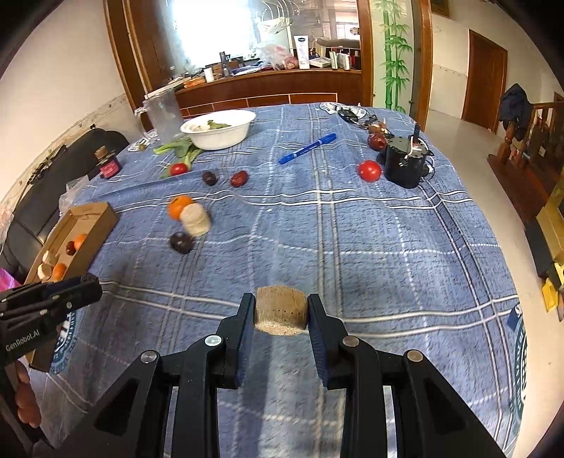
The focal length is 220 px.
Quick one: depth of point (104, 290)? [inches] The camera depth at point (104, 290) is 8.1 inches.
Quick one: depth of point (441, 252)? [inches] The camera depth at point (441, 252) is 7.1 inches.
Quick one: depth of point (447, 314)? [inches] The camera depth at point (447, 314) is 5.5 inches.
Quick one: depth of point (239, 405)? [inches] The camera depth at point (239, 405) is 4.9 inches.
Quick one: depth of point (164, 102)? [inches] The camera depth at point (164, 102) is 14.4 inches.
